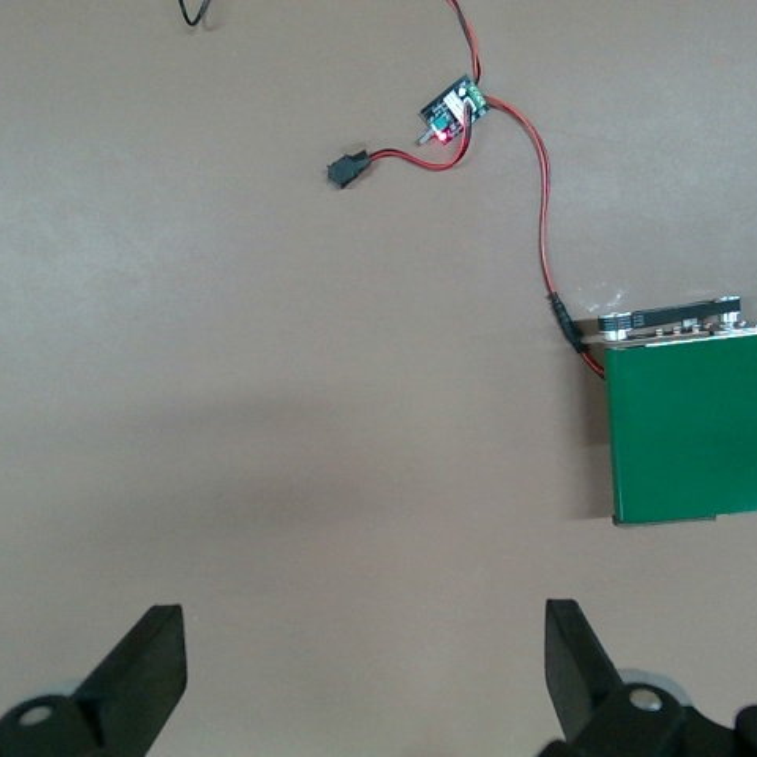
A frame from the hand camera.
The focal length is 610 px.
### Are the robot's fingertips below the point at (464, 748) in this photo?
no

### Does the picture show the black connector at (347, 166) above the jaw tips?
yes

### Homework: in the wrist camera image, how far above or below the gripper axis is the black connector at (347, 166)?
up: 21.9 centimeters

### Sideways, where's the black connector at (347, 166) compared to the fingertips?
left: 4.2 centimeters

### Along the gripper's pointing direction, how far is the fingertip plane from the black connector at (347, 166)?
38.3 centimeters

